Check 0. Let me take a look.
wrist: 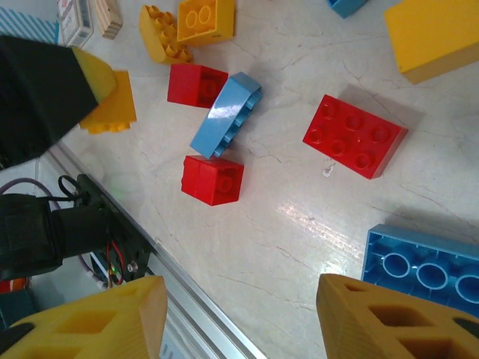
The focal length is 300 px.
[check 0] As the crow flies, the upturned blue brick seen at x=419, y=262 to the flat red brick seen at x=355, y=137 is 73mm.
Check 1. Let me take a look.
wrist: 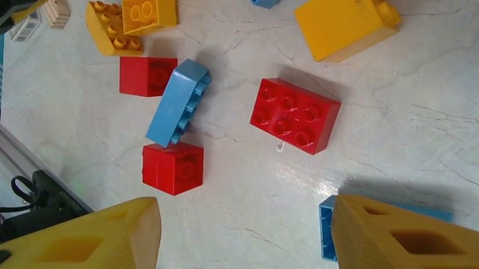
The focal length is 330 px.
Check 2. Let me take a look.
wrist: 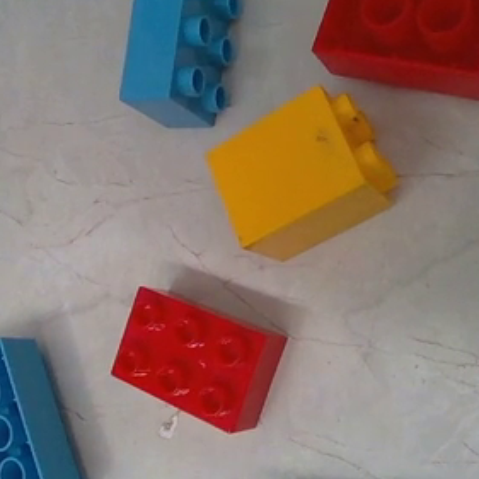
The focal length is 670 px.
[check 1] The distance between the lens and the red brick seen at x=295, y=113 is 199mm.
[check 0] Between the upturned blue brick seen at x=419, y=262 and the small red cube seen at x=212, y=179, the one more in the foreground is the upturned blue brick.
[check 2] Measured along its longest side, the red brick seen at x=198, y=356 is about 51mm.
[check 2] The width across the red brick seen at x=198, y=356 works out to 33mm.
